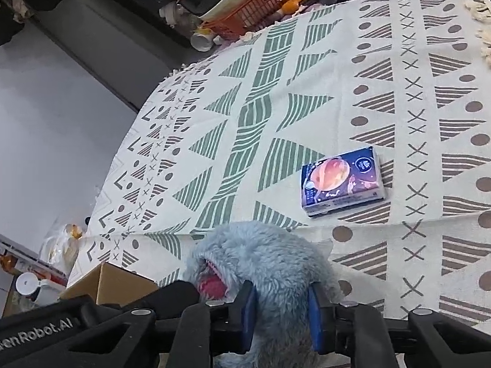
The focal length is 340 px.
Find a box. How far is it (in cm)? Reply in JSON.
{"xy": [341, 181], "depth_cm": 29.3}
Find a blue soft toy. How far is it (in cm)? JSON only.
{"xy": [279, 262], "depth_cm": 13.6}
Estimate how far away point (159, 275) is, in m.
0.424
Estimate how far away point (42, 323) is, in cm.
9.4
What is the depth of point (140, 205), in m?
0.546
